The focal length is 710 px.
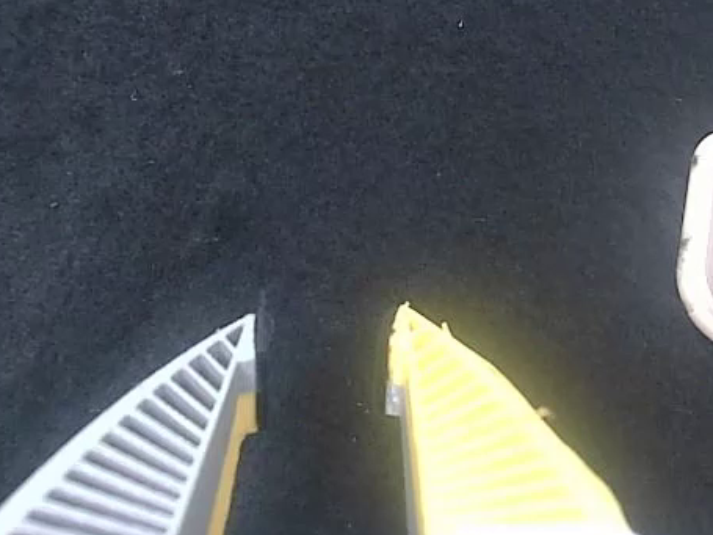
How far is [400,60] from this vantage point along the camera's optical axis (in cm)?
19.7

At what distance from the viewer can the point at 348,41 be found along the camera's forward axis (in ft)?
0.637

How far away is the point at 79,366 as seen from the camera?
150 mm

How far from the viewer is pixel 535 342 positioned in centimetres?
17.9

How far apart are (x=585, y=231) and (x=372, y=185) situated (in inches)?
2.34

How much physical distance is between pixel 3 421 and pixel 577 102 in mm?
168

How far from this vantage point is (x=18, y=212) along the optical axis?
157mm

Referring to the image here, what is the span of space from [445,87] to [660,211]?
0.069m

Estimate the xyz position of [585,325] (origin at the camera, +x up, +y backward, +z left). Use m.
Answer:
(-0.015, -0.184, -0.058)

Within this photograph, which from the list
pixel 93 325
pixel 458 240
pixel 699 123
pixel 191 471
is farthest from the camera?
pixel 699 123

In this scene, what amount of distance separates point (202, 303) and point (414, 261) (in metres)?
0.053

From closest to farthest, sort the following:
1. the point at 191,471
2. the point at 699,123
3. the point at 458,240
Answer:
the point at 191,471 < the point at 458,240 < the point at 699,123

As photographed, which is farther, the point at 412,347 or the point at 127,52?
the point at 127,52

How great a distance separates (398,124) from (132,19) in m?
0.074

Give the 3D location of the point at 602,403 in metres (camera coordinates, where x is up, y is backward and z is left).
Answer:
(-0.033, -0.178, -0.060)

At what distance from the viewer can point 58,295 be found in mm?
154

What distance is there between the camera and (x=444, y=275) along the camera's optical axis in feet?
0.588

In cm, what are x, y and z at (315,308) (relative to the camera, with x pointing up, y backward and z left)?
(-1.0, -16.8, 1.0)

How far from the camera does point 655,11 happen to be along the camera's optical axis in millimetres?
226

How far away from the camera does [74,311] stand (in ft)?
0.504

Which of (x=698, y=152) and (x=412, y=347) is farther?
(x=698, y=152)

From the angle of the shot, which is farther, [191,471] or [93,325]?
[93,325]
